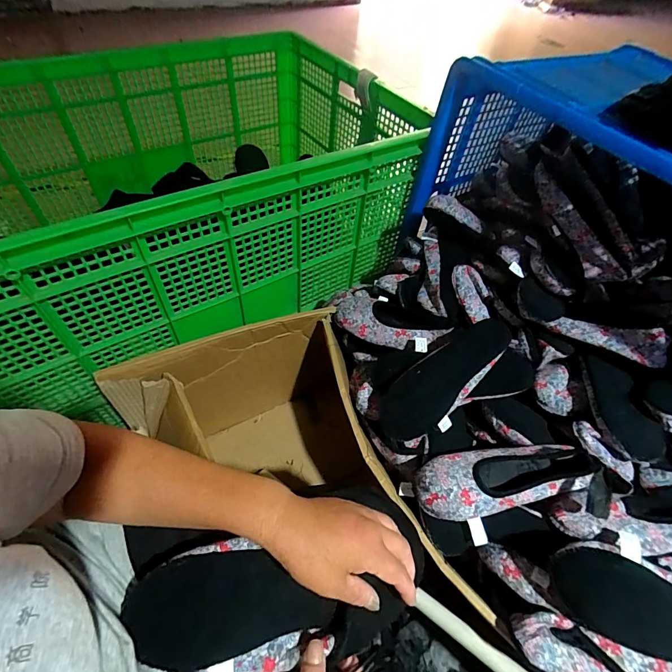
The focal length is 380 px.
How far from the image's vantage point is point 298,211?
2.327ft

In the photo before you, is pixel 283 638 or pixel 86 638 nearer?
pixel 86 638

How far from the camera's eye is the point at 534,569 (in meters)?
0.51

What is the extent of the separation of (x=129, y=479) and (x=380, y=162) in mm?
691

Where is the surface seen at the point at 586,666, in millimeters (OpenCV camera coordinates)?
(287, 378, 434)

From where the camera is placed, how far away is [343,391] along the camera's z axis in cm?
66.5

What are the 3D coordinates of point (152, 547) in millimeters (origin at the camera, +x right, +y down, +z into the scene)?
(-181, 209, 374)

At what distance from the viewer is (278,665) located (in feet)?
1.12

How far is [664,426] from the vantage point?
571 mm

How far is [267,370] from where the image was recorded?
815 millimetres

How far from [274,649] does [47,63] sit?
1271mm

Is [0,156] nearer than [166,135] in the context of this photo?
Yes

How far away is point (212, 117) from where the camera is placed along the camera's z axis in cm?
112.2

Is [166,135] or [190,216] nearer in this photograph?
[190,216]

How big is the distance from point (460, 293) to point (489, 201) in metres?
0.23

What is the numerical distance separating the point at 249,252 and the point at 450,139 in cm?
46.7

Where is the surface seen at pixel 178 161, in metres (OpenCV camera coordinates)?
(-0.439, -0.486, 1.054)

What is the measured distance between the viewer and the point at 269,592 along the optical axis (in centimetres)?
35.5

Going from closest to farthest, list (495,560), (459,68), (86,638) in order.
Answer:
1. (86,638)
2. (495,560)
3. (459,68)

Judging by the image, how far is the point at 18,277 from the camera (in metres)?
0.49

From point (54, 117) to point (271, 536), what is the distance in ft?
3.49

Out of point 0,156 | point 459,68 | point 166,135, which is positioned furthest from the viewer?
point 166,135

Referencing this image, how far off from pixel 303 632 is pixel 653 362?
2.111ft
